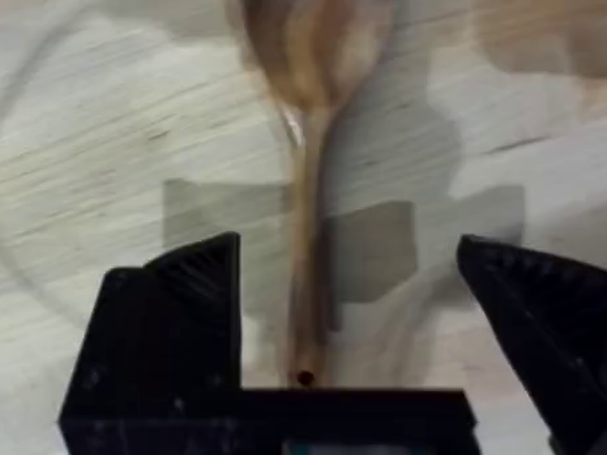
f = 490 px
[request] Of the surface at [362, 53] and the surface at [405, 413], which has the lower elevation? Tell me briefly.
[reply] The one that's lower is the surface at [362, 53].
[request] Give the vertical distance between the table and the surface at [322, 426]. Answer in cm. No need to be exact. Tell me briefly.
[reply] The surface at [322, 426] is 17 cm above the table.
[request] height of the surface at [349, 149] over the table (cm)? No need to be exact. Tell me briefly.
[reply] The surface at [349, 149] is 0 cm above the table.
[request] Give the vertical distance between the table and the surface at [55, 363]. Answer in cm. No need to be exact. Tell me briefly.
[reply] Measured up from the table, the surface at [55, 363] is at 0 cm.
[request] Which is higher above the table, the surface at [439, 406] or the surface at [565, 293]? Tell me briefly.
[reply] Of the surface at [439, 406] and the surface at [565, 293], the surface at [439, 406] is higher.
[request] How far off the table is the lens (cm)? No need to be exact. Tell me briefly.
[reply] The camera is 25 cm above the table.
